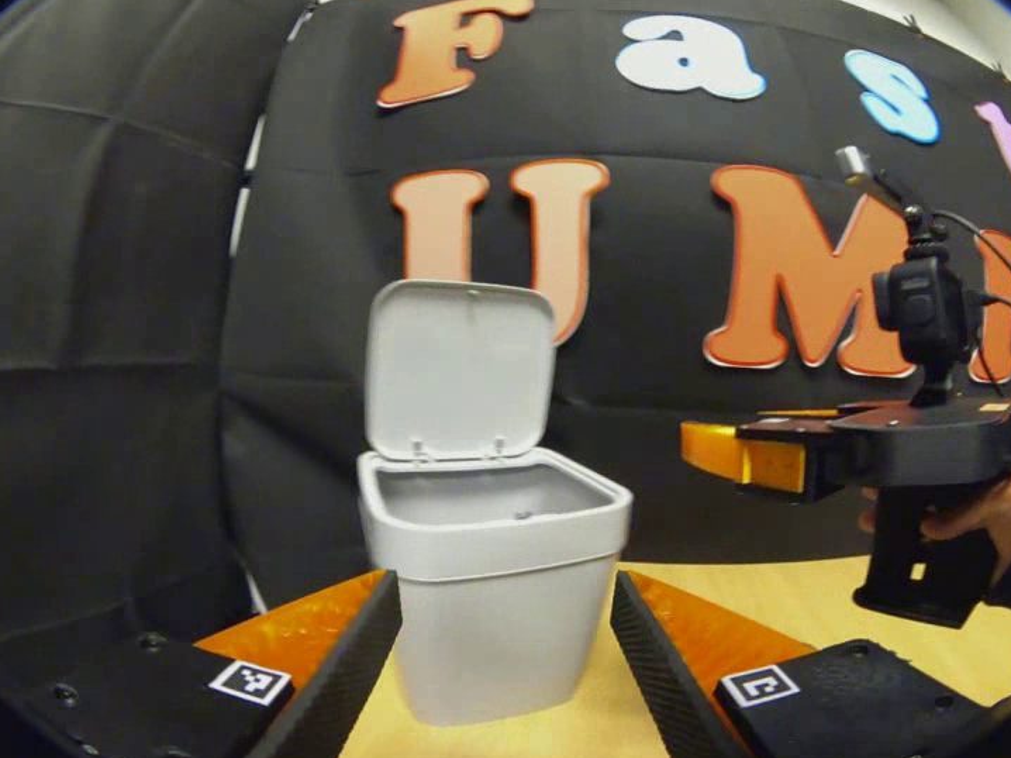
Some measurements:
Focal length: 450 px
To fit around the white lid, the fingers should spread 21.4 cm.
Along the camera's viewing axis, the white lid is 49.8 cm out.
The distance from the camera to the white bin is 31.2 cm.
